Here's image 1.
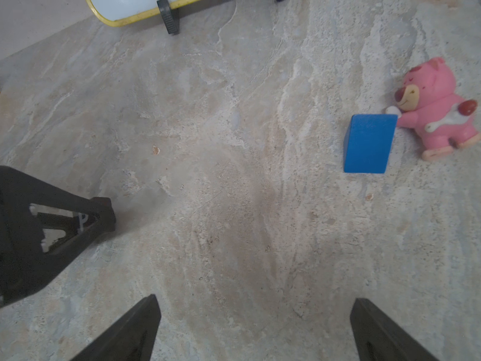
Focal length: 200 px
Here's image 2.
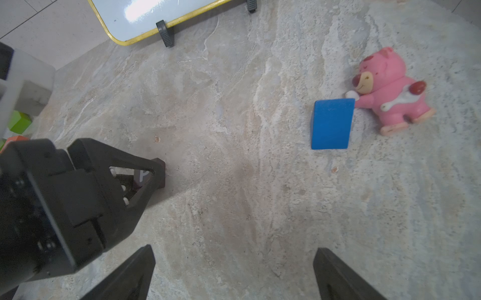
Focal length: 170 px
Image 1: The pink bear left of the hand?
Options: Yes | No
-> No
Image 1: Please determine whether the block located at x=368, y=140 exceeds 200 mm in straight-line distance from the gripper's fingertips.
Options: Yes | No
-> No
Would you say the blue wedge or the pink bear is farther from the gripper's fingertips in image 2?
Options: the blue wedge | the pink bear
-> the pink bear
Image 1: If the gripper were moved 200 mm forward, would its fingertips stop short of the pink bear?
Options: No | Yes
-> No
